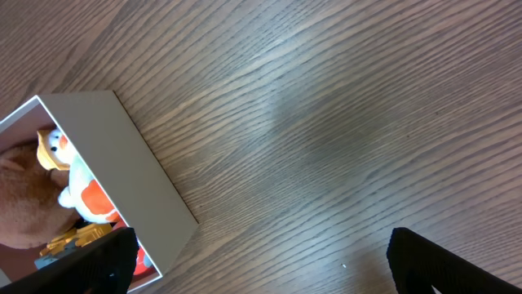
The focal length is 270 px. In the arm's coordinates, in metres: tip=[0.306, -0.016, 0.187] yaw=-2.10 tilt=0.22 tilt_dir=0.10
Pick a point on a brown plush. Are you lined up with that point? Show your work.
Brown plush: pixel (35, 219)
Spot straight below the gripper: (283, 133)
Error right in the picture ≈ -0.258 m
Error up in the picture ≈ -0.091 m
Picture right, in the arm's axes = (cos(yaw), sin(yaw)) = (cos(-2.10), sin(-2.10)) = (-0.505, -0.863)
Picture up, in the arm's axes = (-sin(yaw), cos(yaw)) = (0.863, -0.505)
Move = error right * picture right + error up * picture up = -0.258 * (-0.505, -0.863) + (-0.091) * (0.863, -0.505) = (0.052, 0.269) m
New position = tip + move = (0.306, -0.016) + (0.052, 0.269) = (0.358, 0.253) m
Length of the move = sqrt(0.052^2 + 0.269^2) = 0.274 m
Lined up (within 0.02 m)? 0.274 >= 0.02, so no
